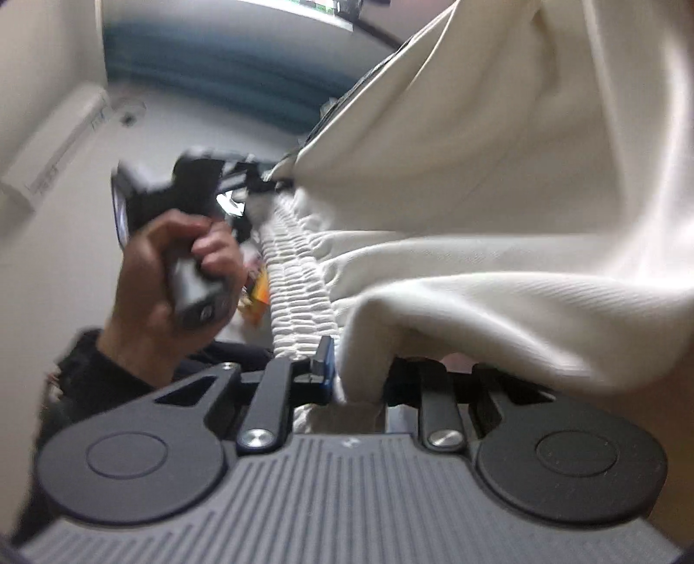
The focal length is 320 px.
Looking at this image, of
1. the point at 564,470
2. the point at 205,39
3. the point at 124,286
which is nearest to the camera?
the point at 564,470

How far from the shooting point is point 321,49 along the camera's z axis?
1.46m

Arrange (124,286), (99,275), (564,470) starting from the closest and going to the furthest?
(564,470), (124,286), (99,275)

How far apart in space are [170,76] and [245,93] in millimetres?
599

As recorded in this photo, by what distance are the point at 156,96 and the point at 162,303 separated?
2.32 m

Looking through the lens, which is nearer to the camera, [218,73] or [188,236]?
[188,236]

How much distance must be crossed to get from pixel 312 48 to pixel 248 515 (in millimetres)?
1957

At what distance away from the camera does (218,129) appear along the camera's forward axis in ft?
5.80

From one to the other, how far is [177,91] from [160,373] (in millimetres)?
2243

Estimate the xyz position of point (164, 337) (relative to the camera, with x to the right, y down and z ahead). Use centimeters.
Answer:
(-15.0, 4.9, 22.3)

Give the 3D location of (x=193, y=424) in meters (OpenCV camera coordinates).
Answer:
(-0.033, 0.031, 0.057)

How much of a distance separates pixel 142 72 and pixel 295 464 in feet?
8.37

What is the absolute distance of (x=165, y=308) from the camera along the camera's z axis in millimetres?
223

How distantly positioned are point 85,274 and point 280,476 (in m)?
1.66

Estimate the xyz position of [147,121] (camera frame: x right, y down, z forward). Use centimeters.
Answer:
(-132.7, -101.4, 160.1)

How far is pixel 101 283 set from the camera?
1.17 m

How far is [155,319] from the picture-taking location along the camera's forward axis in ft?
0.72

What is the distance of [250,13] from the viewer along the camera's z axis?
129.4 centimetres

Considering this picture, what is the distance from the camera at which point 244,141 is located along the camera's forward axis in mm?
1793

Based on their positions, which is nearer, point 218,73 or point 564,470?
point 564,470

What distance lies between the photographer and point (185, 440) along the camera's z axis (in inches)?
2.03

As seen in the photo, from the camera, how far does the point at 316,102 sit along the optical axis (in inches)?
66.14

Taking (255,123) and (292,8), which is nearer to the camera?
(292,8)
